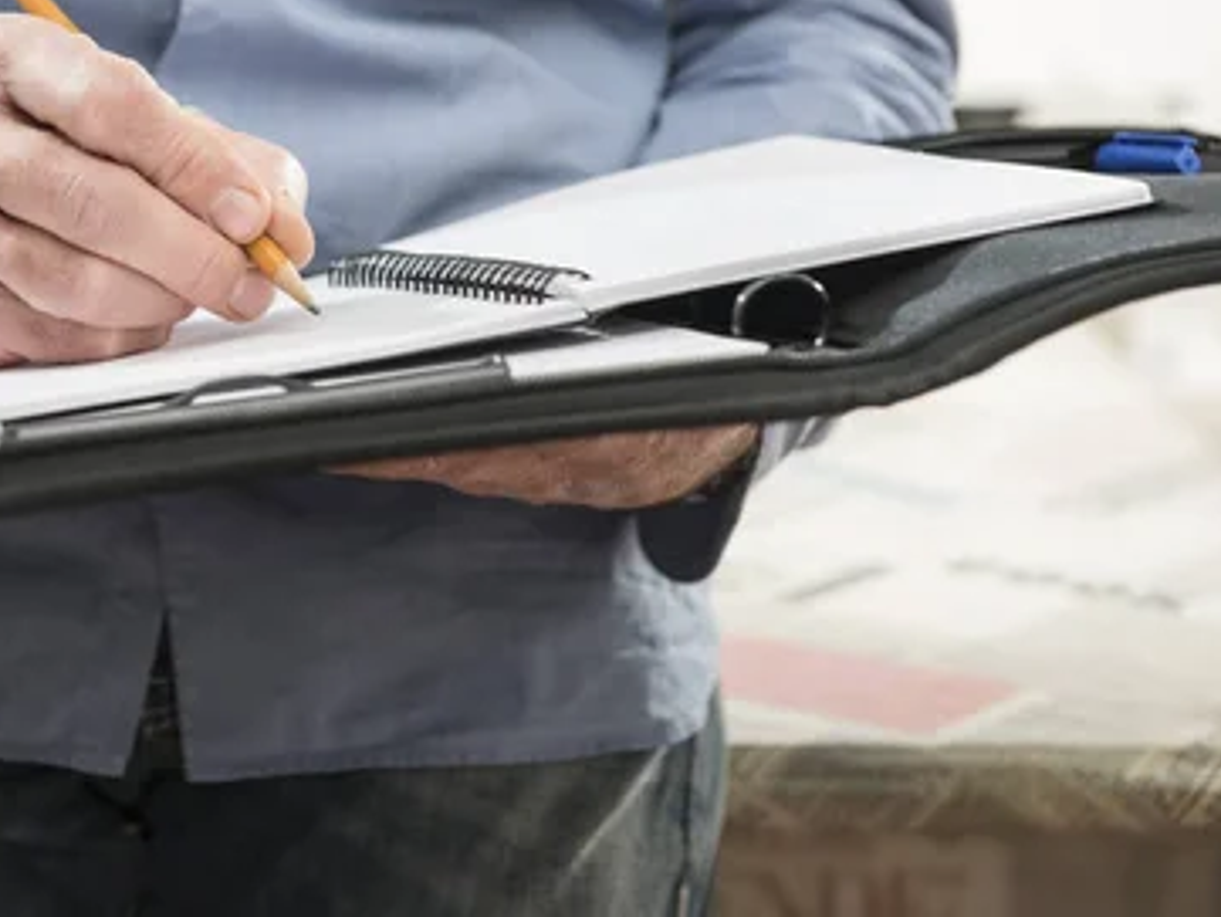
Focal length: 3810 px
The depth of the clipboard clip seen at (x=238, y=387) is 105.5 centimeters.
